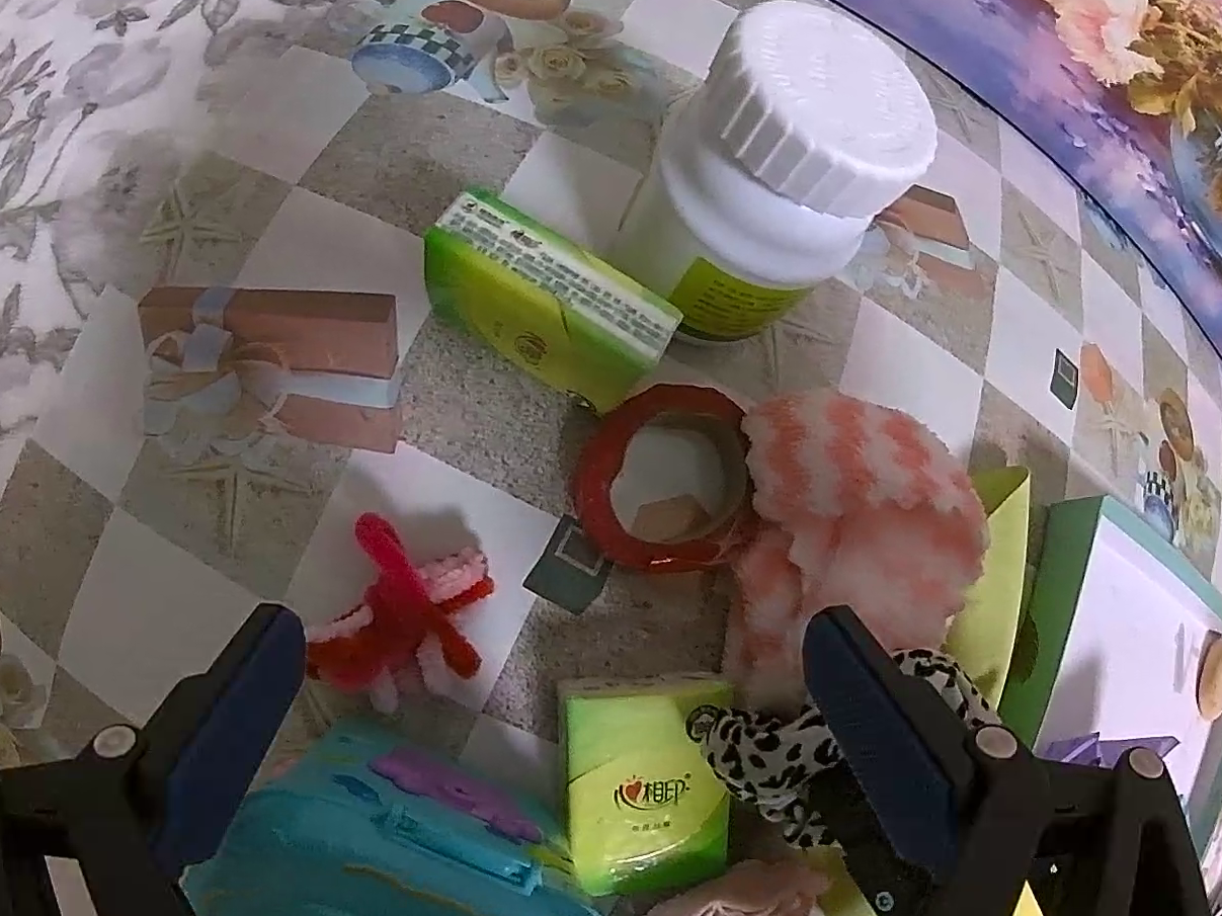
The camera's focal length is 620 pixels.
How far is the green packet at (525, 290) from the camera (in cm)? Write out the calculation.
Physical span ~ 6.2 cm
Edge pixels: (429, 230), (651, 370)
Span in pixels = sqrt((651 - 429)**2 + (370 - 230)**2) = 262 px
Distance = focal length * physical span / span in pixels = 620 * 6.2 / 262 = 14.7 cm
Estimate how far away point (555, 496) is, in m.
0.18
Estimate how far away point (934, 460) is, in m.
0.14
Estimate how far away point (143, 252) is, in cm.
17.8
